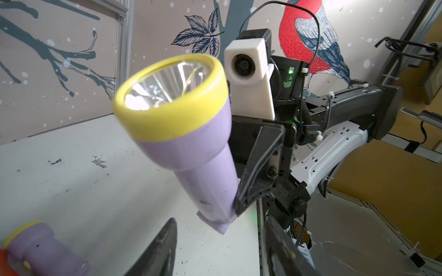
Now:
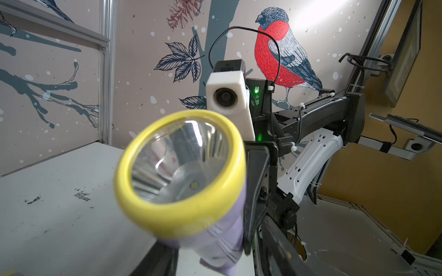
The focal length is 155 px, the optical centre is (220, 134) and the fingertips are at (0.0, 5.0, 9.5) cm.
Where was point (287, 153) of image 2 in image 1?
[310, 142]
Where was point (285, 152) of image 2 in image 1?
[310, 141]
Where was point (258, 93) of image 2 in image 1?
[291, 74]
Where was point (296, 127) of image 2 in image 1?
[324, 116]
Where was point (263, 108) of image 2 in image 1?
[293, 92]
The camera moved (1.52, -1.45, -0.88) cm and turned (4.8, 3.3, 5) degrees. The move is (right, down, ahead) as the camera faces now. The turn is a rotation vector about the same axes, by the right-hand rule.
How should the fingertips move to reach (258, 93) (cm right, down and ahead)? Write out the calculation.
Same point in image 1: (291, 74)
Lens distortion: small, but non-square pixels can throw off triangulation
Depth ~ 22.9 cm
Right of the camera ~ 5.6 cm
Down from the camera ~ -5.7 cm
Offset = (right, down, depth) - fingertips = (5.6, -5.7, 22.9) - (0.0, 5.0, 9.5) = (5.6, -10.7, 13.4) cm
Between the fingers? no
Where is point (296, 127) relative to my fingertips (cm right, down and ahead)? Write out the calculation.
Same point in image 1: (324, 116)
Lens distortion: small, but non-square pixels can throw off triangulation
Depth ~ 28.8 cm
Right of the camera = (x - centre x) * depth / focal length = (296 - 220) * 28.8 / 155 = 14.1 cm
Down from the camera = (y - centre y) * depth / focal length = (127 - 134) * 28.8 / 155 = -1.3 cm
Offset = (right, down, depth) - fingertips = (14.1, -1.3, 28.8) - (0.0, 5.0, 9.5) = (14.1, -6.3, 19.3) cm
Between the fingers? no
